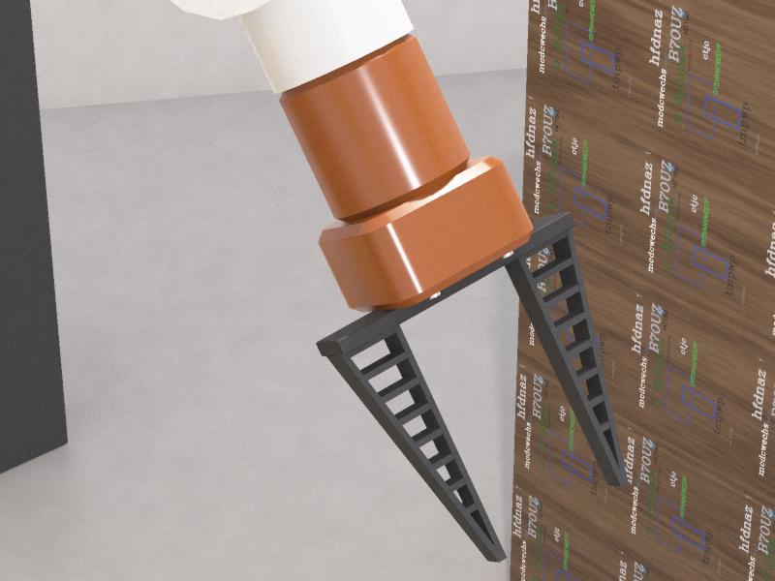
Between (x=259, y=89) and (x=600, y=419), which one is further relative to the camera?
(x=259, y=89)

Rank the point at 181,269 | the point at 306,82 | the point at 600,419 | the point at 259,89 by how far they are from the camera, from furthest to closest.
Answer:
1. the point at 259,89
2. the point at 181,269
3. the point at 600,419
4. the point at 306,82

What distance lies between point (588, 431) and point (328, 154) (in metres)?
0.152

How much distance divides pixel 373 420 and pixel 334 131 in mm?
2167

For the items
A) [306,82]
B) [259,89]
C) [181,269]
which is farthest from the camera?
[259,89]

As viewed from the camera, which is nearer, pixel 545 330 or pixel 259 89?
pixel 545 330

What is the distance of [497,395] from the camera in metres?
3.040

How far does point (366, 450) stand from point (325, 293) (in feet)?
1.291

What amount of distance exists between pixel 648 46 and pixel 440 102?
4.341 ft

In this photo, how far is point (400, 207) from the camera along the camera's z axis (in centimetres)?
83.3

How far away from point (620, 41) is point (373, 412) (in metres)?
1.360

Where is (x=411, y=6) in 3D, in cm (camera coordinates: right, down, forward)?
(3.9, -46.7, 380.7)

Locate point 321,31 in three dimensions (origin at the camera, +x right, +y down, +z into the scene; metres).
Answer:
(-0.024, -0.092, 0.825)

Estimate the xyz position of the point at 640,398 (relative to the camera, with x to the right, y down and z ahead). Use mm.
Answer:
(254, 108, 2323)

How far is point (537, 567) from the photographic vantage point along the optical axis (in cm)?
255.8

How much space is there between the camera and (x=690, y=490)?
7.590ft

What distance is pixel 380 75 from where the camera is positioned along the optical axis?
830mm

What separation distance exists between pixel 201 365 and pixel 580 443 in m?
0.819

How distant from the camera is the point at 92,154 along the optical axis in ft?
11.922

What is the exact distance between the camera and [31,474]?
2885mm

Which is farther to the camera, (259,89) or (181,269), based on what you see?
(259,89)

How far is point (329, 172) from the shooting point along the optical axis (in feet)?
2.765

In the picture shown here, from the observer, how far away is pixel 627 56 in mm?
2168
